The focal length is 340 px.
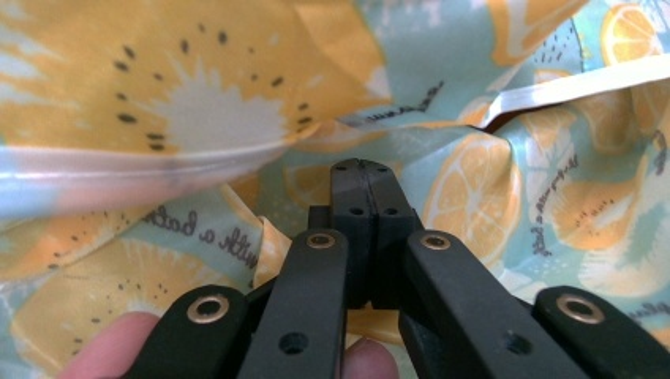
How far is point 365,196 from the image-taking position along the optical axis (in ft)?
0.303

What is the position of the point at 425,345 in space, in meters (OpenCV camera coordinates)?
(0.018, 0.032, 0.069)

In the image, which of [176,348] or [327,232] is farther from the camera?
[327,232]

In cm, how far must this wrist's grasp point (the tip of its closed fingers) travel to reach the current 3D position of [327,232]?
3.7

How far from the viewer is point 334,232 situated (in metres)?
0.077

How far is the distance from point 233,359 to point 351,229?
0.040 metres

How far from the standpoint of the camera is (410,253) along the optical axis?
0.073 metres

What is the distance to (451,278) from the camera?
62mm

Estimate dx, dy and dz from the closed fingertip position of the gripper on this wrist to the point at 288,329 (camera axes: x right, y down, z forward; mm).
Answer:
(-17, 19, -60)

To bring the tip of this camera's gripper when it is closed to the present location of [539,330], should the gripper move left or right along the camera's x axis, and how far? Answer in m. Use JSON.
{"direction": "right", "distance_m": 0.020}

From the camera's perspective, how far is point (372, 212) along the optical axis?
86mm

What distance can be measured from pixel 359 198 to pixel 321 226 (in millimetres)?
13

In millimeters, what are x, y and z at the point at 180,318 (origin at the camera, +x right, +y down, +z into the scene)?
(-25, 21, 56)

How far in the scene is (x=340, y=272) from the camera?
0.213 feet

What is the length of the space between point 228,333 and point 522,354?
0.043m

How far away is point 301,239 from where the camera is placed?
2.95 inches

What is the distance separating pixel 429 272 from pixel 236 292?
36mm

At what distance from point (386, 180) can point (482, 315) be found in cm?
5.3

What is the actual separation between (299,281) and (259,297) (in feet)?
0.037

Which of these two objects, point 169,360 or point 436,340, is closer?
point 169,360

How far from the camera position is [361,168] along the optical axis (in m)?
0.113

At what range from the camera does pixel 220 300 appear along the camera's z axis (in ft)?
0.200

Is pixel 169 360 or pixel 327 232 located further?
pixel 327 232

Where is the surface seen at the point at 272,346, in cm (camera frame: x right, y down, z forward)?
(-0.9, 2.2, 4.8)
